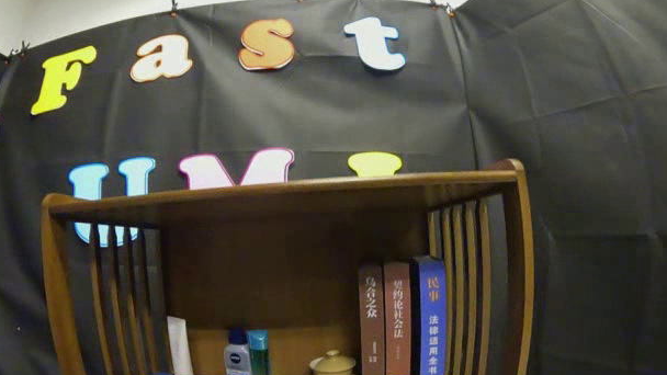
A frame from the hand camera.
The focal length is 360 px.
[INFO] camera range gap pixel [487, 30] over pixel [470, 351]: 0.787 m.
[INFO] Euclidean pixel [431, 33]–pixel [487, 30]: 0.250 m.
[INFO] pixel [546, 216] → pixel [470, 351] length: 0.634 m.
